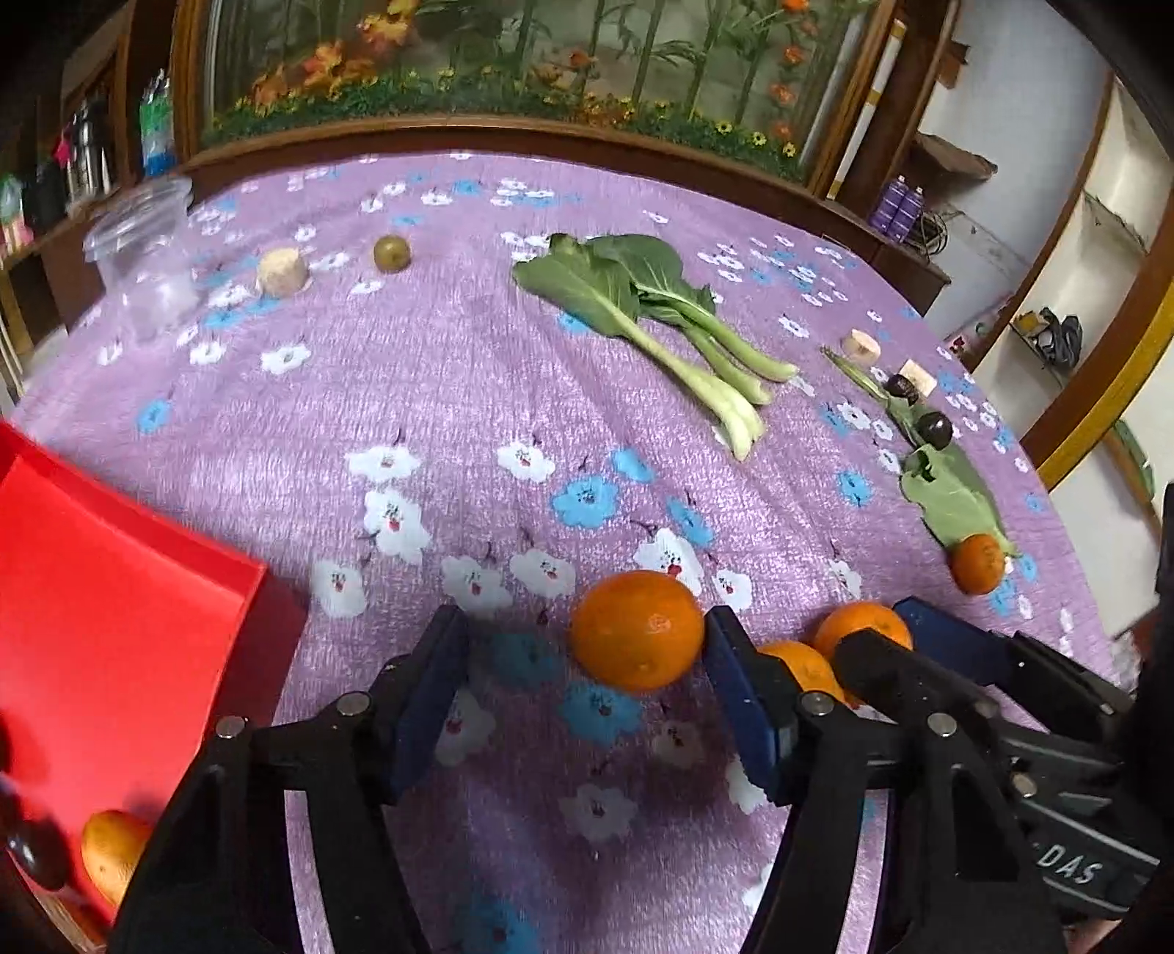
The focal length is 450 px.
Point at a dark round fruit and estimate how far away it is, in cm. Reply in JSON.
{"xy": [935, 428], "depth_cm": 22.9}
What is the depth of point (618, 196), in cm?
38.8
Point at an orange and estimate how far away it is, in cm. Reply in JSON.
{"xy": [637, 630], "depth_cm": 10.4}
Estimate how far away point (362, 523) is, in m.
0.135
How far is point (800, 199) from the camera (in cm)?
101.6
